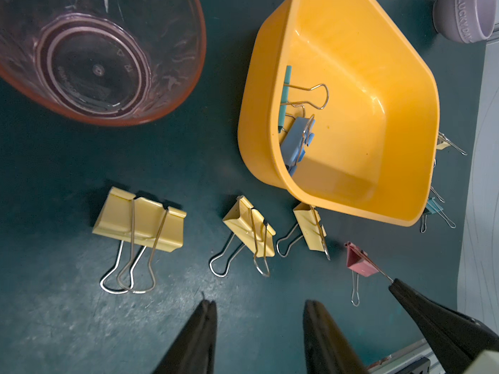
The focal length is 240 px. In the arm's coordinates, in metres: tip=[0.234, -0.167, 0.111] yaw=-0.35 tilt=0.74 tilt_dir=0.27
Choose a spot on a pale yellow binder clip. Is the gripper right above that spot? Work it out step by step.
Pale yellow binder clip: pixel (131, 215)
Where the gripper would land: (178, 244)
Error right in the picture ≈ -0.033 m
Error up in the picture ≈ 0.026 m
Picture right, in the arm's axes = (cos(yaw), sin(yaw)) = (cos(-0.35), sin(-0.35)) = (0.939, -0.343)
Picture up, in the arm's axes = (-sin(yaw), cos(yaw)) = (0.343, 0.939)
Move = error right × picture right + error up × picture up = -0.033 × (0.939, -0.343) + 0.026 × (0.343, 0.939) = (-0.022, 0.036) m
New position = tip + move = (0.234, -0.167) + (-0.022, 0.036) = (0.212, -0.131) m
Distance to move = √((-0.022)² + 0.036²) = 0.042 m
Lined up (within 0.02 m)? 0.042 ≥ 0.02, so no
